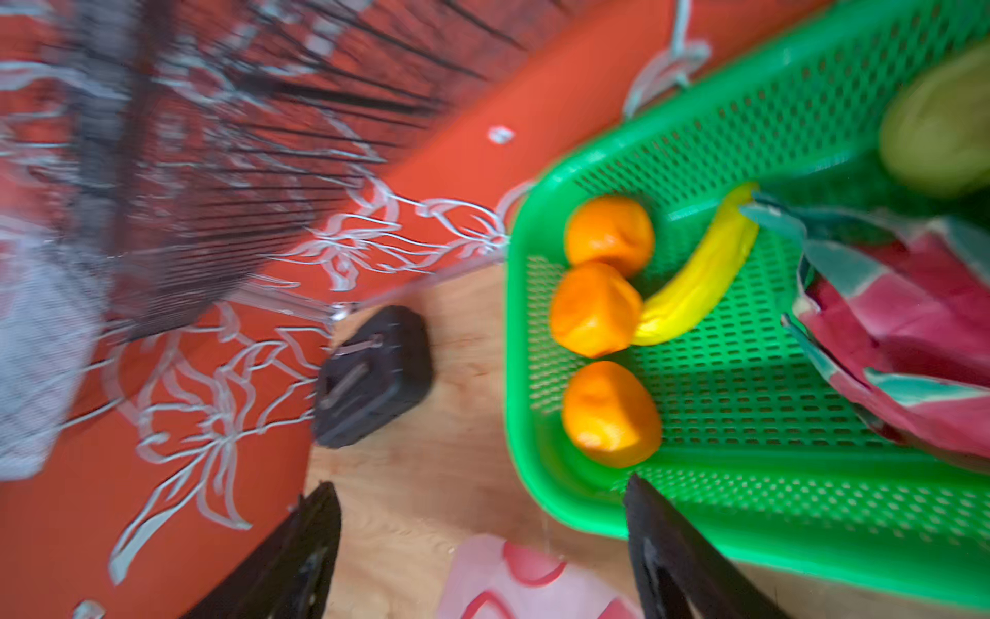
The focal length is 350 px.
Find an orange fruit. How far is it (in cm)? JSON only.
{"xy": [610, 416], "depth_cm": 25.0}
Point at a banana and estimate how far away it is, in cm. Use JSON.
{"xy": [692, 293], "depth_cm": 26.7}
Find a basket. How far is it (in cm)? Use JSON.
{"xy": [806, 497], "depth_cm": 17.9}
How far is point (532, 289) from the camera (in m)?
0.316
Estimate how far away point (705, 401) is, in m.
0.270
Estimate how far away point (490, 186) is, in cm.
39.1
